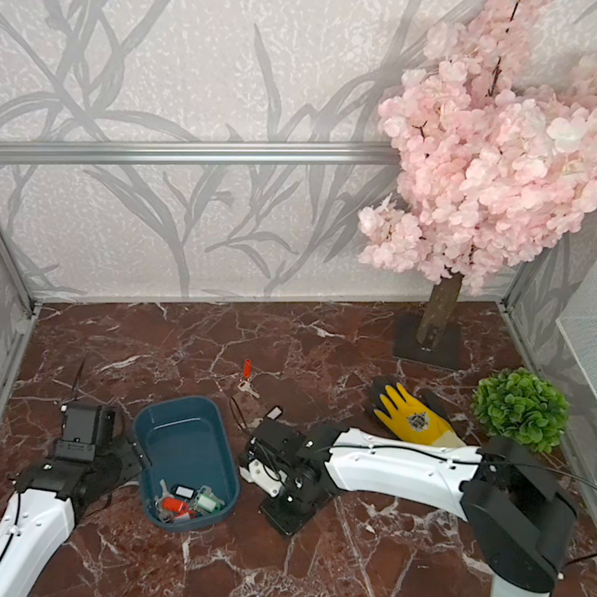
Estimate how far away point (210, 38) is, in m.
0.834
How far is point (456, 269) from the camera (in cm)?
91.6
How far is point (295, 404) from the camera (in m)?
1.046
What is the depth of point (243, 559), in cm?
84.8
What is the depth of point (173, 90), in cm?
89.9
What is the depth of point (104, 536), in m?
0.874
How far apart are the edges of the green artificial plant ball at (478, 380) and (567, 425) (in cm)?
15.8
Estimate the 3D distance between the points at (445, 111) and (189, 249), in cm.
63.6
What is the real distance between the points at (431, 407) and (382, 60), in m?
0.636
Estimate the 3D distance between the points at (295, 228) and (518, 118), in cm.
55.2
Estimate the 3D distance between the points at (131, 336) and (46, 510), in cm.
66.3
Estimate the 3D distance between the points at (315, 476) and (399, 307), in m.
0.694
